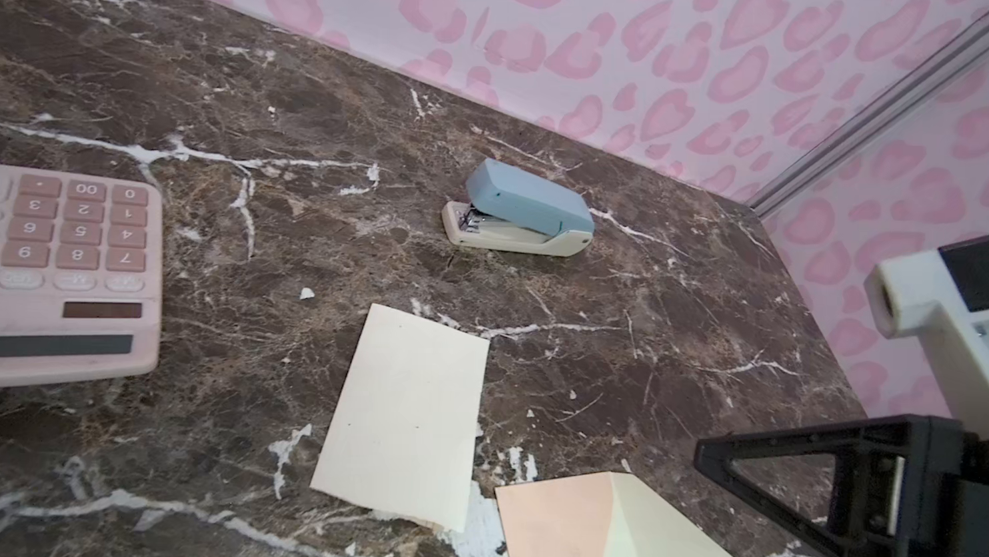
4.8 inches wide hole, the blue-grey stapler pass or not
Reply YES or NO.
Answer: YES
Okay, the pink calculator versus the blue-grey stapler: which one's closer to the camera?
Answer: pink calculator
